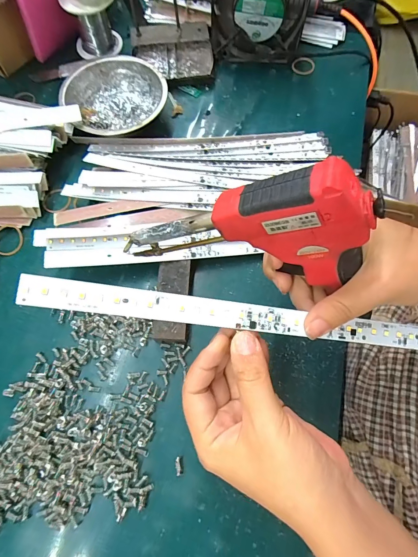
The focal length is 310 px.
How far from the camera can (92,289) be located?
0.187 metres

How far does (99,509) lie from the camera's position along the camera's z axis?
26.0 centimetres

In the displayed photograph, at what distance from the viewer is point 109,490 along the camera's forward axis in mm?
262

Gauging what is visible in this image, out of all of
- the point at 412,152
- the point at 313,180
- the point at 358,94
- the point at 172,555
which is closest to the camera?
the point at 313,180

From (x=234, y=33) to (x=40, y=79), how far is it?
284mm

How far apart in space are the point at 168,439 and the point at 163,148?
329 mm

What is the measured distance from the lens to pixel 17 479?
26.0 centimetres

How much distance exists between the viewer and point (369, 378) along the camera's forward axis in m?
0.322

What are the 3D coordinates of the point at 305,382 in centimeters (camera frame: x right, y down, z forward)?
(9.2, 10.0, 29.8)

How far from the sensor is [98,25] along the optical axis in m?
0.439

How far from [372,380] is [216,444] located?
0.204m

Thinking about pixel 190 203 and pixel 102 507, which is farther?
pixel 190 203

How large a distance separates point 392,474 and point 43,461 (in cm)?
31.2

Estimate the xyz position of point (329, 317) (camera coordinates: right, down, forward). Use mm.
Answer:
(80, 26, 205)

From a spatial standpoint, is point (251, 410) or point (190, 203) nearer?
point (251, 410)

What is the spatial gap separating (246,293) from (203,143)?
200 millimetres

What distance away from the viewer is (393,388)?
30.3 cm

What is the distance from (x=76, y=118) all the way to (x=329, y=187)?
0.325 m

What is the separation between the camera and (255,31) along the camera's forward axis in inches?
16.30

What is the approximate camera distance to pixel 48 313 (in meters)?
0.320

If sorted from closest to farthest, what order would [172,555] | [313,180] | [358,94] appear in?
[313,180]
[172,555]
[358,94]

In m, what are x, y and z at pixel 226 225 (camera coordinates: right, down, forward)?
(0.011, -0.034, 0.199)
